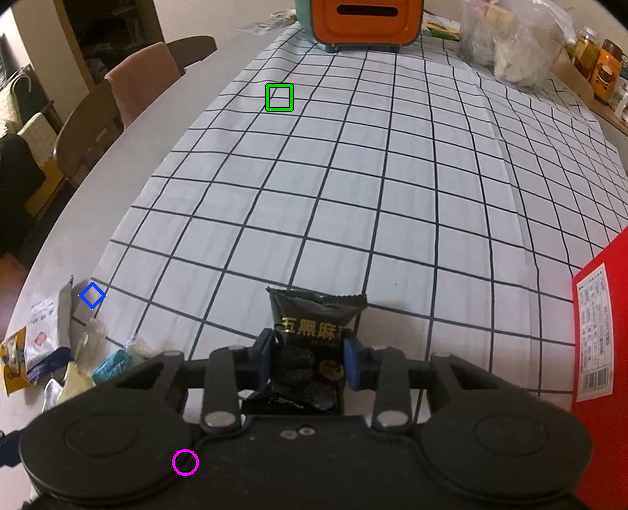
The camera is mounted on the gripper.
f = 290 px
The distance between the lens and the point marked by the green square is 12 in.
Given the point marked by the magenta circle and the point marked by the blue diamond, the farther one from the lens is the point marked by the blue diamond.
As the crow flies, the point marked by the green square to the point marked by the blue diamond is 11 in.
